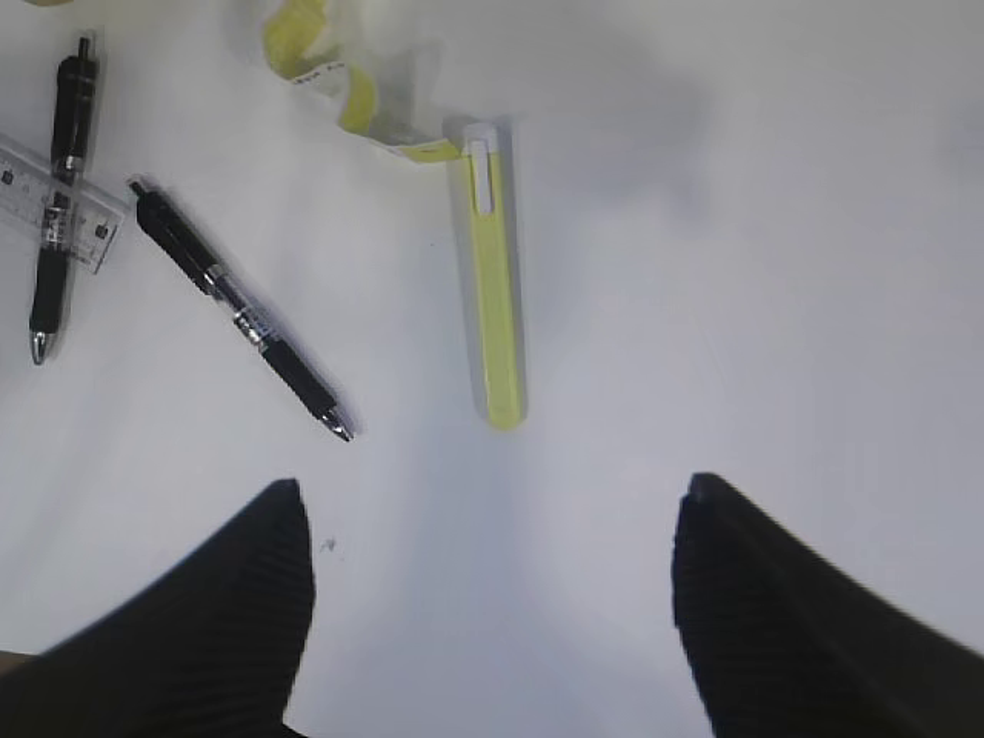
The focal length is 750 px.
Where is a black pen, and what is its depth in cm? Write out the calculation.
Position in the image: (159, 219)
Endpoints: (130, 186), (351, 438)
Span in pixels = sqrt((351 - 130)**2 + (438 - 186)**2) = 335 px
Actual span ~ 14.8 cm
Distance from the camera = focal length * actual span / span in pixels = 750 * 14.8 / 335 = 33.1 cm
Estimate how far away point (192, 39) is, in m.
0.331
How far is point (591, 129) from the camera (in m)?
0.312
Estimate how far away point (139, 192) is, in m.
0.335
